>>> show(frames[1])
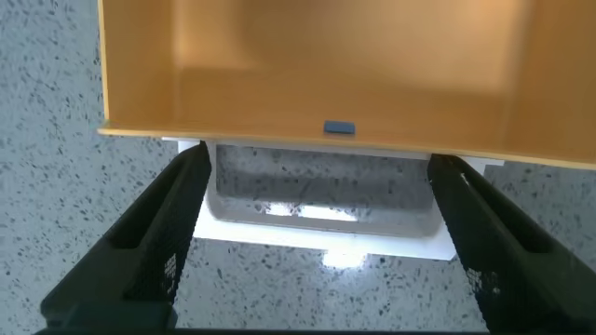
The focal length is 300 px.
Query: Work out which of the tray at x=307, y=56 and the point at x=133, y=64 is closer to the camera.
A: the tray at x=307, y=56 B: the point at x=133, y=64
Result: B
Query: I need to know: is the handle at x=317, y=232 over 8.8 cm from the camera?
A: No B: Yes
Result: B
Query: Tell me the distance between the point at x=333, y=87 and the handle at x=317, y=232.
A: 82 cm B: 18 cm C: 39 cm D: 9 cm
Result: D
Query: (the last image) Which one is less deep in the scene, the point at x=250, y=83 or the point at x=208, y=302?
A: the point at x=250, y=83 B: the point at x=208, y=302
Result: A
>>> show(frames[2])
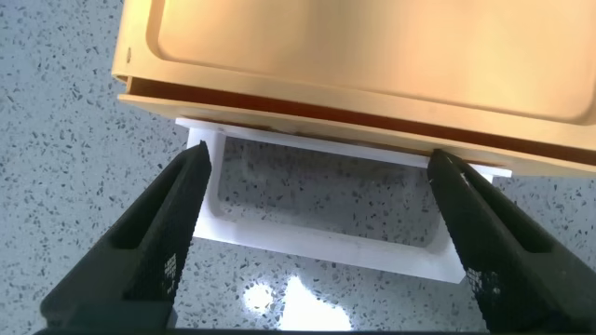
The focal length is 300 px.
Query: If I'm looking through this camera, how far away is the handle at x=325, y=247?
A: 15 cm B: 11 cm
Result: A
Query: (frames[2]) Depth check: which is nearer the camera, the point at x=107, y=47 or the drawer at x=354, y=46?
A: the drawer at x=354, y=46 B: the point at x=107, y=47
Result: A
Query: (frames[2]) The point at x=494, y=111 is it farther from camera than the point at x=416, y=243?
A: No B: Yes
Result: A
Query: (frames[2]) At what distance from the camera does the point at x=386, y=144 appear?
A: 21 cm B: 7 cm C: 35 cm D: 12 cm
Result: D
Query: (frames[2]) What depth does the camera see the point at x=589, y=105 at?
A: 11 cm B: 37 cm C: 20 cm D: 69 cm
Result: A
